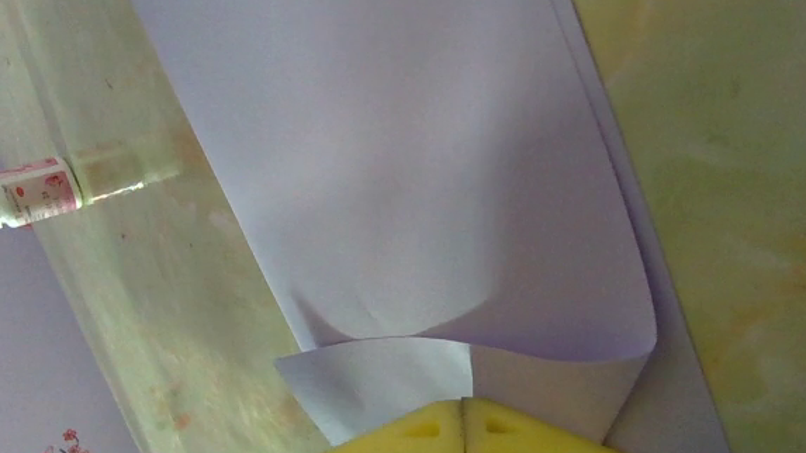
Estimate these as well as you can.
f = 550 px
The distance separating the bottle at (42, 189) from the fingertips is 27.6 cm.
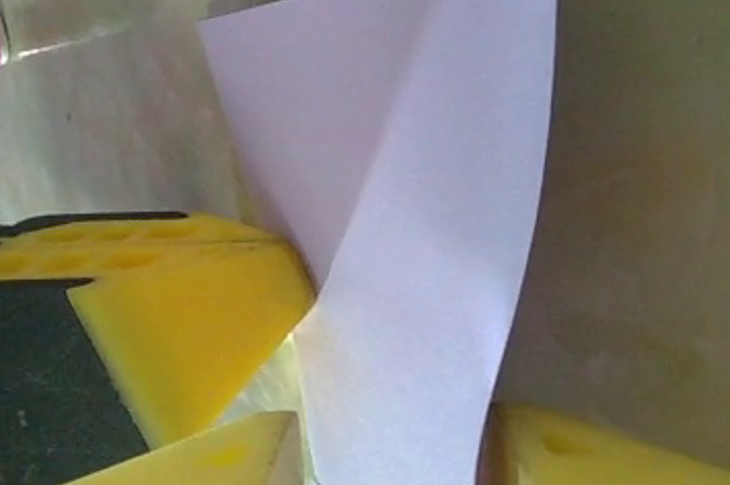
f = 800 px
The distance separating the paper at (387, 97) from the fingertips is 4.7 cm.
